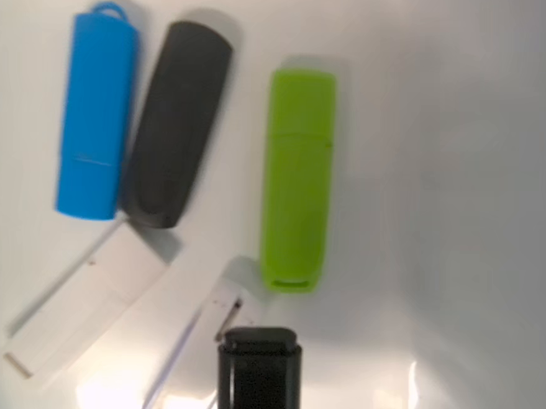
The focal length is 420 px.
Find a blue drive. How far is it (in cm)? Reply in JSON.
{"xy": [97, 112], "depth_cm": 11.5}
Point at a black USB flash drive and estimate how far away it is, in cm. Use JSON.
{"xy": [258, 403], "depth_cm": 8.1}
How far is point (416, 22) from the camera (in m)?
0.118
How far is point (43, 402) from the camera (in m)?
0.135
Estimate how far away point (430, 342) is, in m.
0.136
